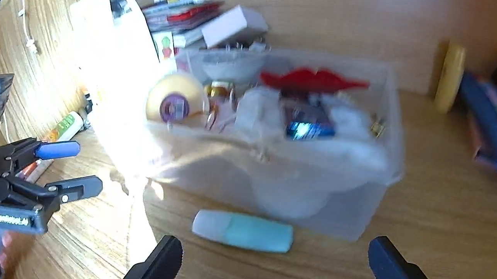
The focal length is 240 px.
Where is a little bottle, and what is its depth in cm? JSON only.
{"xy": [245, 231], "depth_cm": 15.8}
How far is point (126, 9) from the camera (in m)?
0.219
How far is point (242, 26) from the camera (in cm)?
26.9
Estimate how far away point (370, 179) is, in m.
0.108
